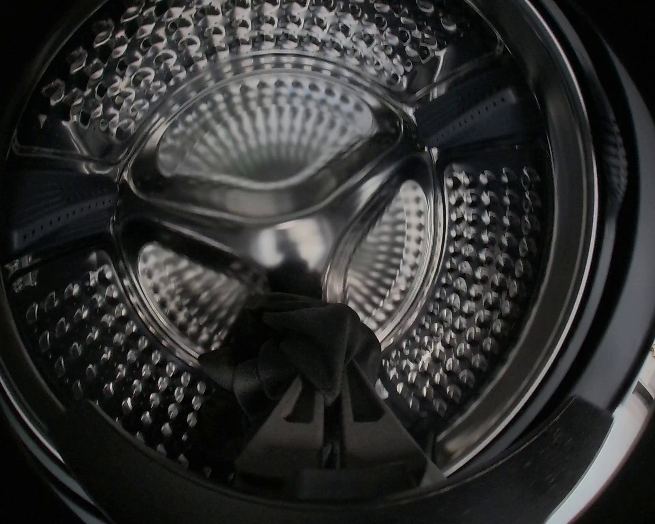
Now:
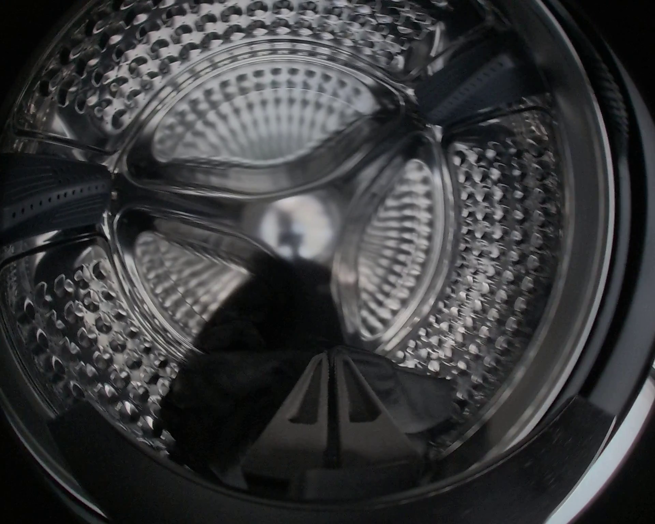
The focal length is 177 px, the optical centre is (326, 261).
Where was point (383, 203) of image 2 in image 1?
[378, 219]
